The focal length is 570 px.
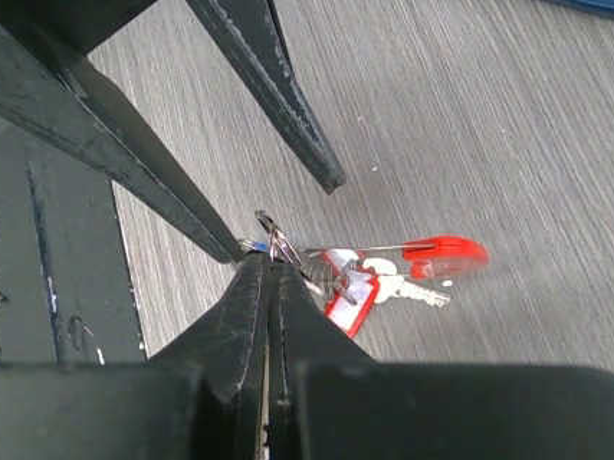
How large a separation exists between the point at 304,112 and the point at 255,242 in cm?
21.4

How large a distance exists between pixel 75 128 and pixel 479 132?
0.27 m

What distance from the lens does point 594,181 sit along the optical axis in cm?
31.7

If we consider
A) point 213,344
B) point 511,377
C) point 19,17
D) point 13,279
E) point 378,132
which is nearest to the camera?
point 511,377

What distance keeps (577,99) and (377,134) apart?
11.5 centimetres

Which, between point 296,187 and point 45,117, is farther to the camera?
point 296,187

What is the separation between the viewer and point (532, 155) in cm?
32.7

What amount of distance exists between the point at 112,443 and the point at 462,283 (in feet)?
1.01

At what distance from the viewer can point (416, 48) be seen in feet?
1.16

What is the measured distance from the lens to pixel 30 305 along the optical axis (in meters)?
0.37

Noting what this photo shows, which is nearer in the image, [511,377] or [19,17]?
[511,377]

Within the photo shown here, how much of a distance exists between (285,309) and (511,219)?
0.813 ft

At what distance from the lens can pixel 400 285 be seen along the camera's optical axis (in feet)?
1.08

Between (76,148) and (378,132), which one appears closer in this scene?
(76,148)

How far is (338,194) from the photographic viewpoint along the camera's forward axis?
1.135ft

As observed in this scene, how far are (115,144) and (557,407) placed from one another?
0.11 m

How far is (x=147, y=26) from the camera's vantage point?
0.40 m

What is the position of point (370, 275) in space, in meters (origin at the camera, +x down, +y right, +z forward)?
(0.026, 0.036, 0.331)

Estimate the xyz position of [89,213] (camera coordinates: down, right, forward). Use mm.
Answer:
(-11, -149, 378)

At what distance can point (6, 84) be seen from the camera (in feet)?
0.36

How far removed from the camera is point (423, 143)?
1.119 feet

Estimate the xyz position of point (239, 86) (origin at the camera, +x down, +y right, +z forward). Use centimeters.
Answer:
(-9.6, -4.6, 37.3)

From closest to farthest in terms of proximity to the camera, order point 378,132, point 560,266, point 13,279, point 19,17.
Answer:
point 19,17, point 560,266, point 378,132, point 13,279
